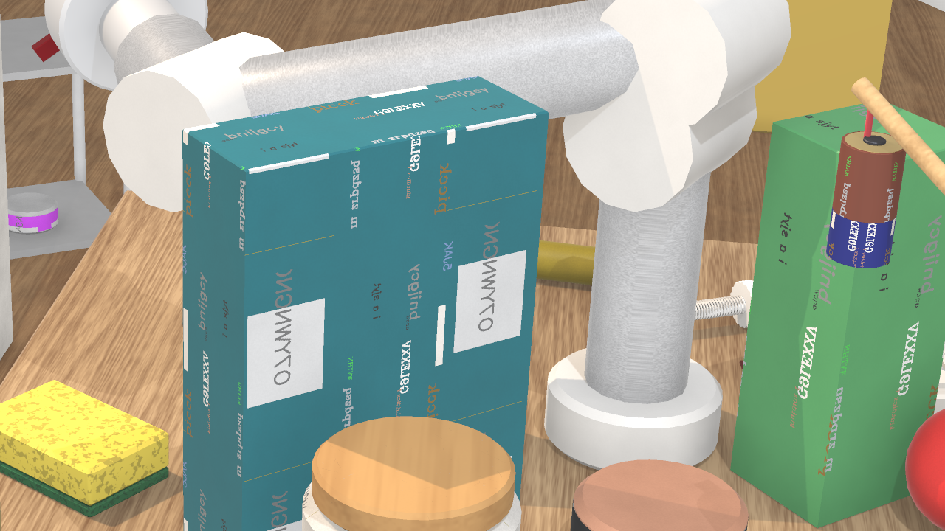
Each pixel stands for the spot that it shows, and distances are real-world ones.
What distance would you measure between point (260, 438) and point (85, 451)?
0.180m

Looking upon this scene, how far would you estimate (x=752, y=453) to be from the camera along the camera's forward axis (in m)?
1.084

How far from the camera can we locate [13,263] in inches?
117.87

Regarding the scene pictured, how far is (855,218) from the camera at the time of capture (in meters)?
0.829

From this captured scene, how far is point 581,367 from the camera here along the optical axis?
3.695ft

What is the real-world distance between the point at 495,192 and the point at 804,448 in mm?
245

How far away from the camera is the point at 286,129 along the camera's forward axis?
34.30 inches

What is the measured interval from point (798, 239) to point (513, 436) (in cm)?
17.7

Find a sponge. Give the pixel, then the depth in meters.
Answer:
(79, 448), 1.032 meters

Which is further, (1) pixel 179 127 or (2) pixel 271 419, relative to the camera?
(1) pixel 179 127

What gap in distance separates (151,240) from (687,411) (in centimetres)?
41.5

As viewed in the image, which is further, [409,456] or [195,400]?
[195,400]

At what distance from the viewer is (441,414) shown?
0.940 meters

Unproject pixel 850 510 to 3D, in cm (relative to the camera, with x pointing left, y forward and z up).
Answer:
(-19.4, 106.2, -12.6)

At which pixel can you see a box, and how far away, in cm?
[839,331], 101.0 cm

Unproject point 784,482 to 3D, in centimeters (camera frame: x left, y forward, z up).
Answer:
(-16.1, 106.7, -11.2)

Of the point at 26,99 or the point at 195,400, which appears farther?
the point at 26,99

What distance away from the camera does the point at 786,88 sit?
3631 mm

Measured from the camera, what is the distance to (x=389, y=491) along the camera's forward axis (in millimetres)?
814
